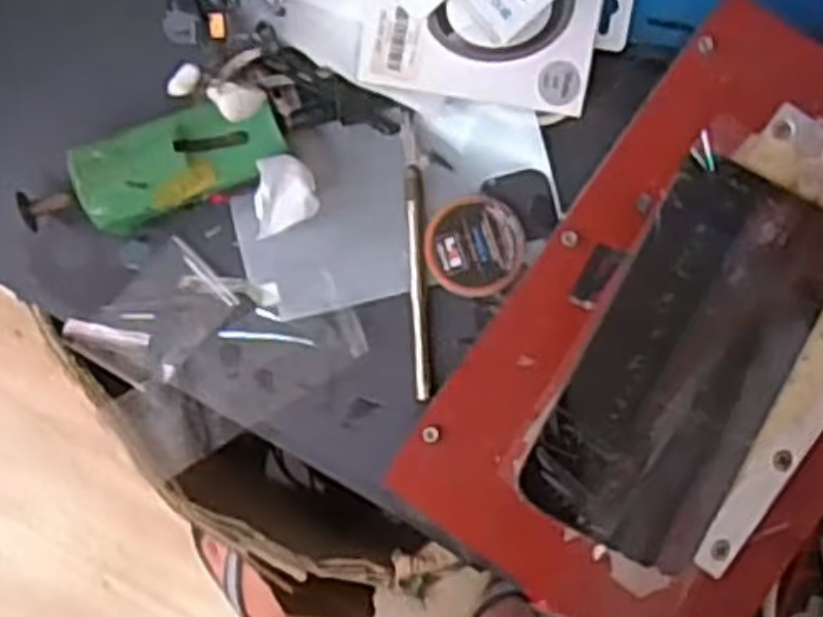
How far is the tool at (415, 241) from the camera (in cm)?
51.1
